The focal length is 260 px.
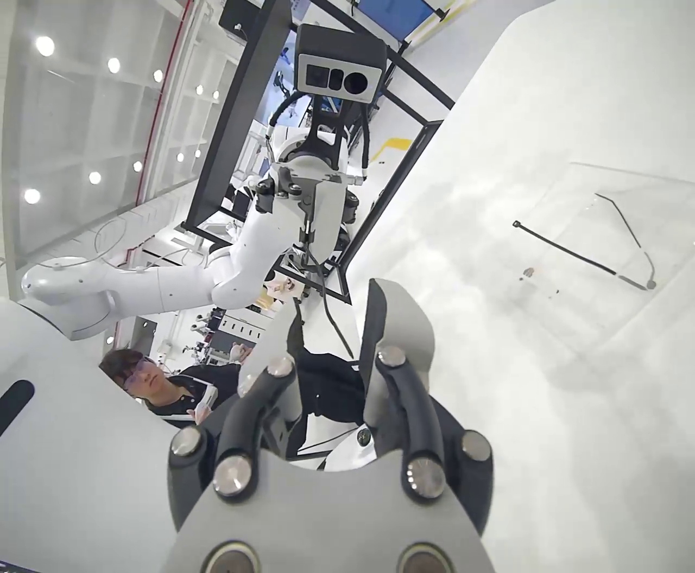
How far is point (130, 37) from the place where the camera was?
2.46m

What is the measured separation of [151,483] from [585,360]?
48.7cm

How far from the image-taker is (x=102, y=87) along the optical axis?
2.49 m

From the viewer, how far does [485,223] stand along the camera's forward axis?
316 millimetres

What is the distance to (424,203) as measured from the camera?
1.520 ft

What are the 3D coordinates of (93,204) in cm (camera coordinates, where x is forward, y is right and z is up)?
(316.0, -312.5, 97.4)

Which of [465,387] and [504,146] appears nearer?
[465,387]

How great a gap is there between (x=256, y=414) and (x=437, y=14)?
12.157 feet

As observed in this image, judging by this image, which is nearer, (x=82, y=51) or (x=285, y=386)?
(x=285, y=386)

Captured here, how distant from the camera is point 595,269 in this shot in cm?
19.1

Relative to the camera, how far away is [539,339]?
0.684 ft

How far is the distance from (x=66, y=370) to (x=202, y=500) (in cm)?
41.3

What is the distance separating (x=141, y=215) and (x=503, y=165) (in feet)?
15.01

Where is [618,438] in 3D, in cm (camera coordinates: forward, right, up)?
(14.1, 16.6, -9.4)

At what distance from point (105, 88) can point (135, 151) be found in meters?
1.01

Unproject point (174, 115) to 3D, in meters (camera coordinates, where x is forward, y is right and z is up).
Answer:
(3.408, -2.250, 2.244)

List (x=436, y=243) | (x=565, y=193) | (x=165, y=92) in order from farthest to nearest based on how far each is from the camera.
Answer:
1. (x=165, y=92)
2. (x=436, y=243)
3. (x=565, y=193)

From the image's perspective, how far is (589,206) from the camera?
0.699 ft

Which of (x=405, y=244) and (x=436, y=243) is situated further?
(x=405, y=244)

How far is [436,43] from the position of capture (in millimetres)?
2554

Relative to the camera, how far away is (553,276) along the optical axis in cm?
21.9

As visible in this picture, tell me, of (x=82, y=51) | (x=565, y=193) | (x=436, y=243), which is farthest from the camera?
(x=82, y=51)

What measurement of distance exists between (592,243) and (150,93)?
182.45 inches
